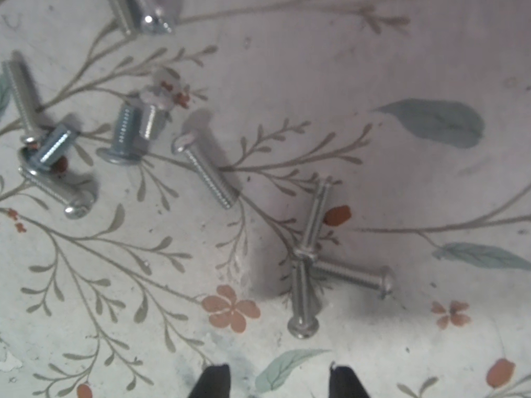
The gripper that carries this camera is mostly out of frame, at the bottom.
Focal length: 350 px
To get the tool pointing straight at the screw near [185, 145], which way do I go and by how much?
2.6 cm to the left, then 5.5 cm up

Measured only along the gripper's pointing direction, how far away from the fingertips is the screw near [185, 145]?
about 2.7 cm

